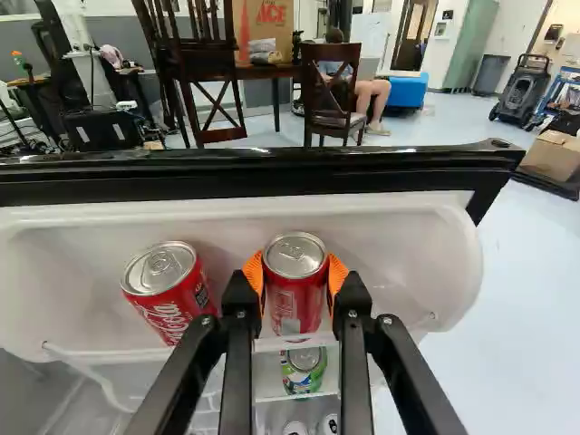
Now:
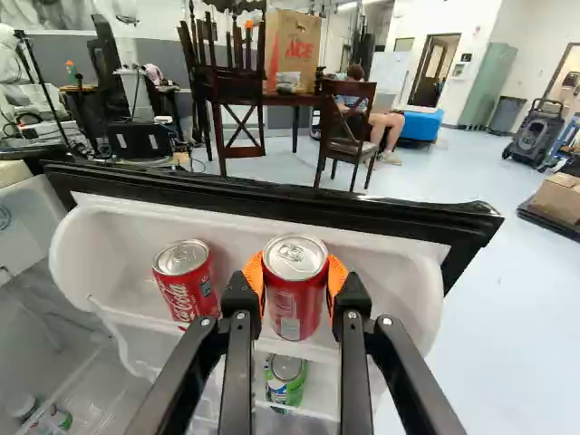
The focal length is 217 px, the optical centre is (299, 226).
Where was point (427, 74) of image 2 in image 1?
[408, 36]
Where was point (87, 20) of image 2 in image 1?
[30, 2]
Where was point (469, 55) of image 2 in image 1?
[451, 12]
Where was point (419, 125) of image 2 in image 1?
[405, 91]
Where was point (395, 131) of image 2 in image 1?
[381, 99]
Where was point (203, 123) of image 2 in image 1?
[174, 106]
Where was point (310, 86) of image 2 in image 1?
[287, 54]
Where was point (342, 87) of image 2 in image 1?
[324, 50]
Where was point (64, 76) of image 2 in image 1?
[13, 69]
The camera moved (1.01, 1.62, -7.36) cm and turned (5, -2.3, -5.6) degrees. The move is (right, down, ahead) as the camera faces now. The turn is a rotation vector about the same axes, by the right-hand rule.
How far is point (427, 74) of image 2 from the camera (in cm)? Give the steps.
Match in image 1: (408, 36)
Lens distortion: small
With the camera's turn undone = (408, 36) rotated by (-5, 2.3, 5.6) degrees = (428, 75)
Disparity in x = 428 - 427 = 1 px, too small to triangulate
Depth by eye: about 615.1 cm
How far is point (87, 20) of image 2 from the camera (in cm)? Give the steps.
Match in image 1: (30, 2)
Lens distortion: too large to triangulate
Depth by eye: about 239.0 cm
